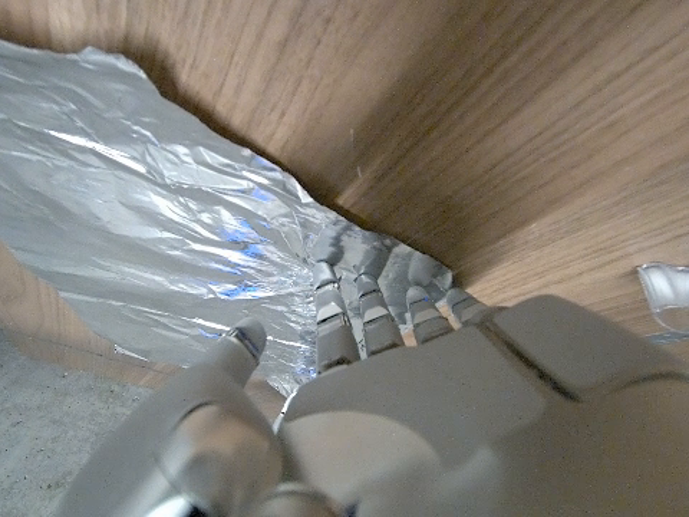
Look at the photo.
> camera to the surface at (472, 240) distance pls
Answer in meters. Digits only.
0.174
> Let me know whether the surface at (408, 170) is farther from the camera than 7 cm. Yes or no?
yes
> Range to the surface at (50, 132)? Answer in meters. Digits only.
0.145
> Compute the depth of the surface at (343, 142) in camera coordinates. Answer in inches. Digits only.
5.5
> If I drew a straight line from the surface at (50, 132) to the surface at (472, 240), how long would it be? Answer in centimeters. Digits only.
20.9
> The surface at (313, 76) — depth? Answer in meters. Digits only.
0.121
